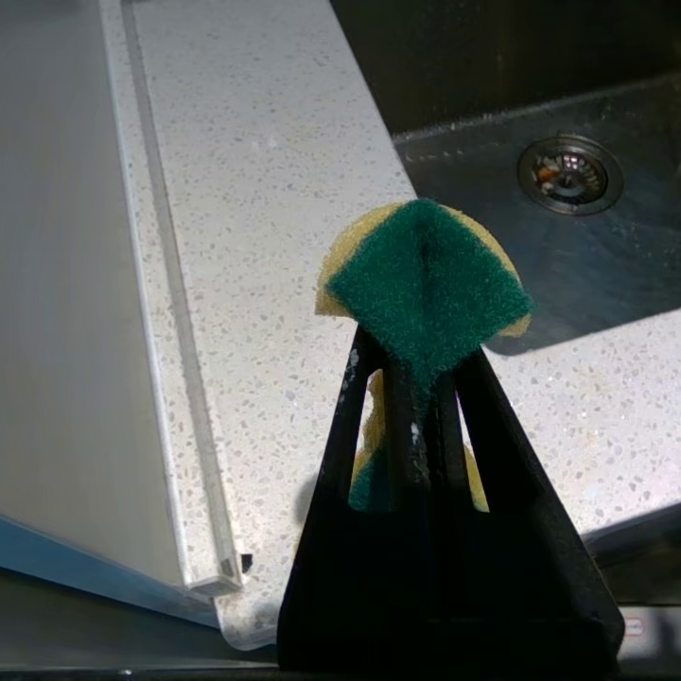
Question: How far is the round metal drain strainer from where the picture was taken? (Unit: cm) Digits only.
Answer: 70

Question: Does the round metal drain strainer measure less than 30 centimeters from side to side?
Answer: Yep

